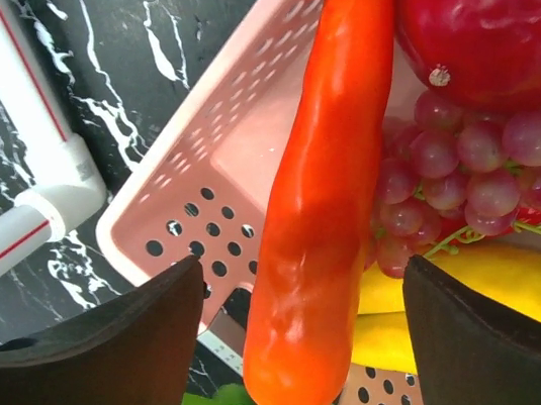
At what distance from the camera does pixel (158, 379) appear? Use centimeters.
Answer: 10.5
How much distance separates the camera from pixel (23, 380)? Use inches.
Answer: 2.3
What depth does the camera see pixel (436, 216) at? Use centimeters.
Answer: 18.2
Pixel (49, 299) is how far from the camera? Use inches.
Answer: 16.0
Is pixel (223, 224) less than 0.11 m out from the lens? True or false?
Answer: false
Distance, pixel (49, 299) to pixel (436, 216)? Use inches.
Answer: 14.1
